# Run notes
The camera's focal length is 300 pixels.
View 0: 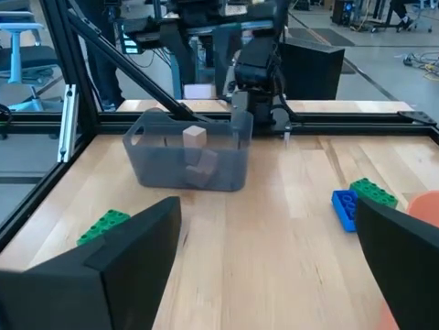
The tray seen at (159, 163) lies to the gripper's left.
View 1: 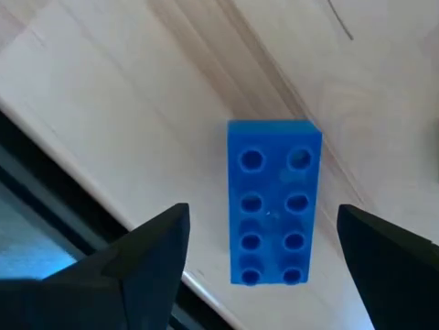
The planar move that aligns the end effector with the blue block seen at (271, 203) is 0.0 cm to the right and 0.7 cm up.
